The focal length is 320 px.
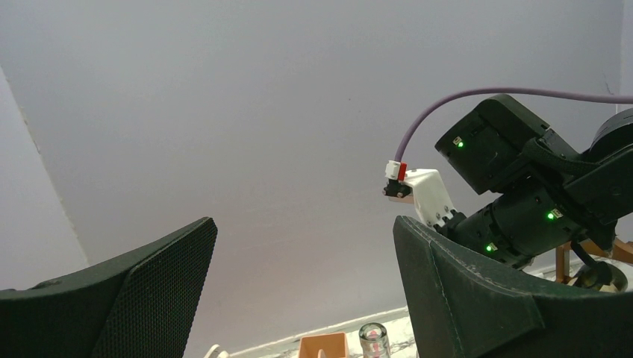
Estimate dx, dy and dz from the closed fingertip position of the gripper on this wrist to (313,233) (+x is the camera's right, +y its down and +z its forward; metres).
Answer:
(-0.005, 0.089, 0.531)

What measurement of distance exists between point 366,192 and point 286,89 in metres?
0.260

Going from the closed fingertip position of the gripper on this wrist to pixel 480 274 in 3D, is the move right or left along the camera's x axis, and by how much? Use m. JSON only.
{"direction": "right", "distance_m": 0.048}

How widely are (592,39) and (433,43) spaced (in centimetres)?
35.9

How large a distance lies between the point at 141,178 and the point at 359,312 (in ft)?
1.788

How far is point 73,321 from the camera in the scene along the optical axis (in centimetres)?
6.2

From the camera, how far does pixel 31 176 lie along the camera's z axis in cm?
53.8

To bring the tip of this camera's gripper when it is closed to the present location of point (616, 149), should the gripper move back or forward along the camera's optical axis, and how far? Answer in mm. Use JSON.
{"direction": "forward", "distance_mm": 59}

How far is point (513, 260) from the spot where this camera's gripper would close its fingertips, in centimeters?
21.4

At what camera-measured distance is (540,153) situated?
236 mm

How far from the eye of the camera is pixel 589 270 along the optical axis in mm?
631

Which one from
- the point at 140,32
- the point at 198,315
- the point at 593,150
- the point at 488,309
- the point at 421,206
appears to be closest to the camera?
the point at 488,309

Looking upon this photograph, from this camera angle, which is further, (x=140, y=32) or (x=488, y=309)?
(x=140, y=32)

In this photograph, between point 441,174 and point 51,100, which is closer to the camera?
point 51,100

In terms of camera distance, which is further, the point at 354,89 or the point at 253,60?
the point at 354,89

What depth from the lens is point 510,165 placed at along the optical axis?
25.2cm

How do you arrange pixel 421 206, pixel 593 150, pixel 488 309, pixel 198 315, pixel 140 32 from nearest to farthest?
1. pixel 488 309
2. pixel 593 150
3. pixel 421 206
4. pixel 140 32
5. pixel 198 315

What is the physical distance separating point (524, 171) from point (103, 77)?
2.098 feet

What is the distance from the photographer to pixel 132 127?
580mm

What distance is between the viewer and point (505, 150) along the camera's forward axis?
0.254m

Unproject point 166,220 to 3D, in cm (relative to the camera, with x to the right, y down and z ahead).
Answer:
(-29.8, 7.4, 62.8)

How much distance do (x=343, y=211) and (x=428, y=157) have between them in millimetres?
211

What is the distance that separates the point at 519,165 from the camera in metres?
0.248

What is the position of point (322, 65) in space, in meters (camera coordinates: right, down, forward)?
(0.004, -0.218, 0.600)

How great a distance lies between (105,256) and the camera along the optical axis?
2.059ft

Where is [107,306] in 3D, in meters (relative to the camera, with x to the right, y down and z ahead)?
(-0.048, 0.028, 0.072)

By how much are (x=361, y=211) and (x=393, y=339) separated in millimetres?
274
